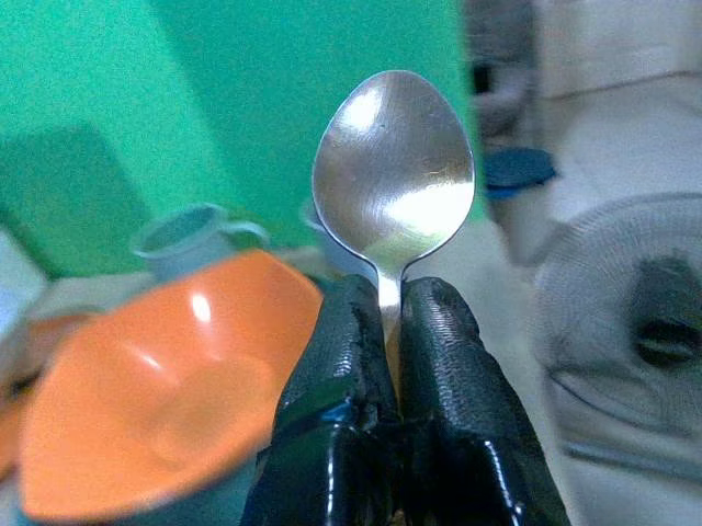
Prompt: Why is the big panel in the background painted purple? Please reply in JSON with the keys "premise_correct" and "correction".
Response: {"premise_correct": false, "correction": "The big panel in the background is green, not purple."}

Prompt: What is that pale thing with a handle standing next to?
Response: The pale cup is standing next to the orange bowl, just behind it.

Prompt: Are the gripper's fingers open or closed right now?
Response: The gripper is closed, with its fingers pinched around the spoon's handle.

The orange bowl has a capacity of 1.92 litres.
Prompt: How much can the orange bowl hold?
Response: The orange bowl can hold 1.92 litres.

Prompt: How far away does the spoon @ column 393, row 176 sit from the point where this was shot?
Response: Maybe 11.9 cm.

